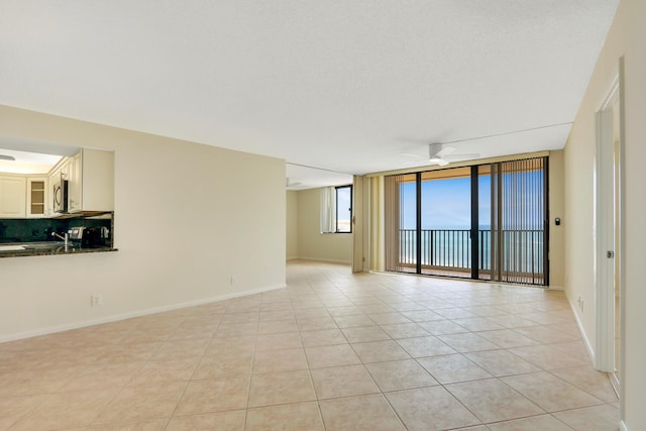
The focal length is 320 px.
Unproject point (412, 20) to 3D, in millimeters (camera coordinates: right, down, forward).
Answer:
(541, -1180, 1923)

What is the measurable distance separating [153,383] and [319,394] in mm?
1242

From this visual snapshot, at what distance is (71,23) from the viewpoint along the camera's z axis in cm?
196

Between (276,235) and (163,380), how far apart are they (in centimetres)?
350

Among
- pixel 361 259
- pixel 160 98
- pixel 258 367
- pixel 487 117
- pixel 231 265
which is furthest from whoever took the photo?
pixel 361 259

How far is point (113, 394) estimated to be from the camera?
2.21 meters

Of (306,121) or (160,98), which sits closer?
(160,98)

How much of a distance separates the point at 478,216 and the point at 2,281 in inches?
274

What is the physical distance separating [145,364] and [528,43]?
3.83 m

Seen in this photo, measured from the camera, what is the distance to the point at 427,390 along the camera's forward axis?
2240mm

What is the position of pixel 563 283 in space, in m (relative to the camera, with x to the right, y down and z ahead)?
(4.08, 1.15, 5.38)

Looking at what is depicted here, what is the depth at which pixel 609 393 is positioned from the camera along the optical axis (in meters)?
2.16

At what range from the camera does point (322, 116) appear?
142 inches

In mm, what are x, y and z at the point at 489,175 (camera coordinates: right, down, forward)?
(3190, -776, 6098)

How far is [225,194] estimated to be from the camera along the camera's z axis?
16.5 feet

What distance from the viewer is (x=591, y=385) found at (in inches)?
89.6

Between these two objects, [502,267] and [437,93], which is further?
[502,267]

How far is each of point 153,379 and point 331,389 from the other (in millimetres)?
1360

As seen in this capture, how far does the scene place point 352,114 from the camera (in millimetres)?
3553

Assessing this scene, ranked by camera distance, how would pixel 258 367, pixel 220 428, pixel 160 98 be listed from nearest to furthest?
pixel 220 428 → pixel 258 367 → pixel 160 98

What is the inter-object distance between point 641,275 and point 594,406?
3.75 ft

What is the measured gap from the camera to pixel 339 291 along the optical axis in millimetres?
5590
